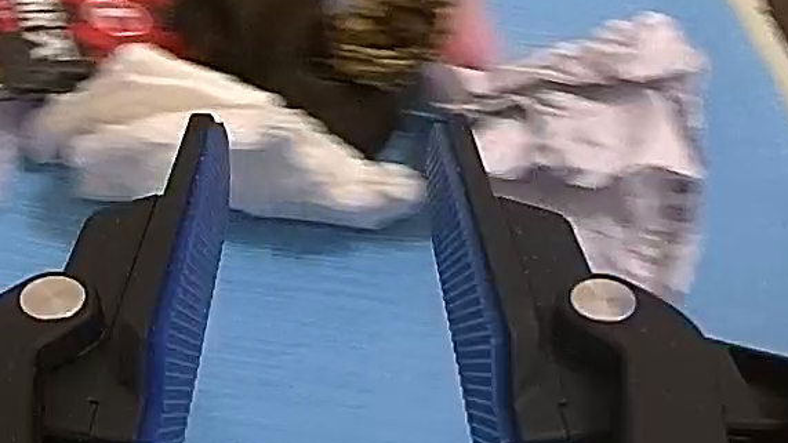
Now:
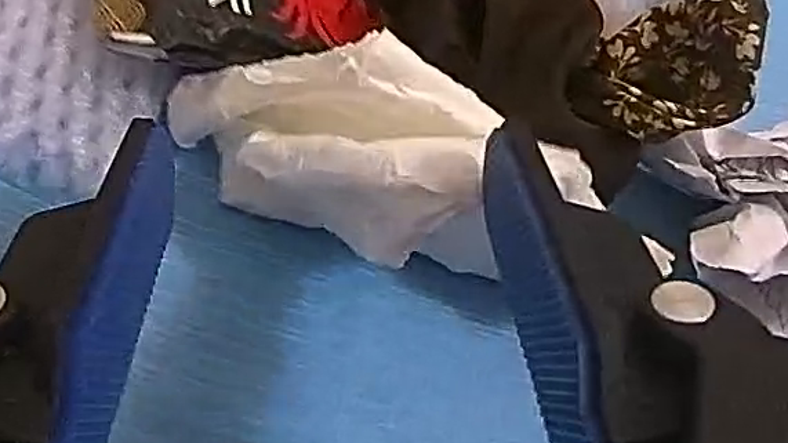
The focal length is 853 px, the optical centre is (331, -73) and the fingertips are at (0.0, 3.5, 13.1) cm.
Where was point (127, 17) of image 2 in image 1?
out of view
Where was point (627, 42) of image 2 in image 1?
[357, 16]
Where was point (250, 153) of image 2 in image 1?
[81, 156]
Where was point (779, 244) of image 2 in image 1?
[511, 145]
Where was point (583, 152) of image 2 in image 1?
[323, 105]
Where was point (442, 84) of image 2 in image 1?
[207, 77]
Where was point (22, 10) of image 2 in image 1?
out of view
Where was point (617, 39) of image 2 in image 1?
[346, 16]
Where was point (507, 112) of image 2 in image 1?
[268, 88]
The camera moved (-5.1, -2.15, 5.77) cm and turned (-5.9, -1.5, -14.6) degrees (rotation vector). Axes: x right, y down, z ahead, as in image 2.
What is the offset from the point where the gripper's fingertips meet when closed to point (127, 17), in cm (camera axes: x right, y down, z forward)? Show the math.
In image 1: out of view, so can't triangulate
Depth ≈ 14.8 cm
Right of the camera = (x − centre x) × depth ÷ focal length = (127 − 331) × 14.8 ÷ 853 = -3.5 cm
Down from the camera = (y − centre y) × depth ÷ focal length = (17 − (-73)) × 14.8 ÷ 853 = 1.6 cm
Offset = (right, down, depth) − fingertips = (-3.5, 1.6, 14.8) − (0.0, 3.5, 13.1) = (-3.5, -1.9, 1.7) cm
Between the fingers? no
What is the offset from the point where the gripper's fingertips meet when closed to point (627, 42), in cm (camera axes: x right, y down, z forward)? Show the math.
In image 1: (357, 16)
Lens distortion: small
With the camera's turn undone = (357, 16) rotated by (5.9, 1.5, 14.6) degrees = (367, -65)
Parallax in x = 367 − 627 = -260 px
Pixels from centre = 367 − 331 = 36 px
Depth = (focal length × move right − pixels from centre × move ahead) ÷ parallax = (853 × (-5.1) − 36 × 5.77) ÷ (-260) = (-4350.3 − 207.72) ÷ (-260) = -4558.02 ÷ (-260) = 17.5 cm
Right of the camera ≈ 6.4 cm
Down from the camera ≈ 2.5 cm
Offset = (right, down, depth) − fingertips = (6.4, 2.5, 17.5) − (0.0, 3.5, 13.1) = (6.4, -1.0, 4.4) cm
Between the fingers? no
